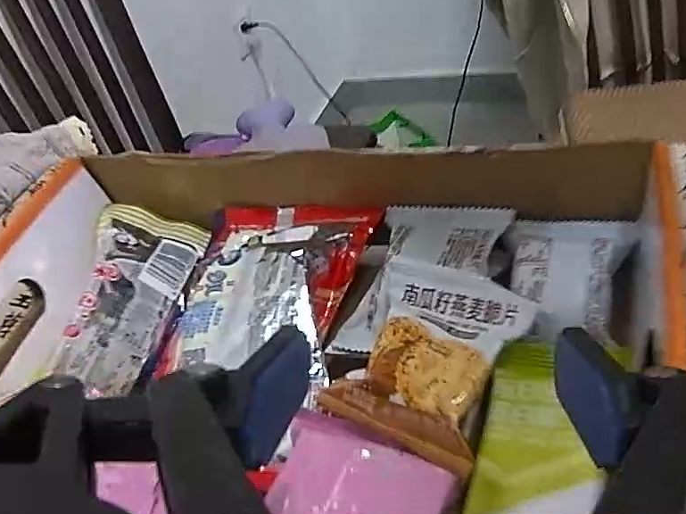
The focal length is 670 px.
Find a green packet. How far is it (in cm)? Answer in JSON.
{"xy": [533, 468], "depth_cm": 20.4}
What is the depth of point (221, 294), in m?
0.29
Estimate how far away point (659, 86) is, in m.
0.96
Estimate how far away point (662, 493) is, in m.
0.06
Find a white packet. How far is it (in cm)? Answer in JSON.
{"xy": [563, 263], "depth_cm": 26.9}
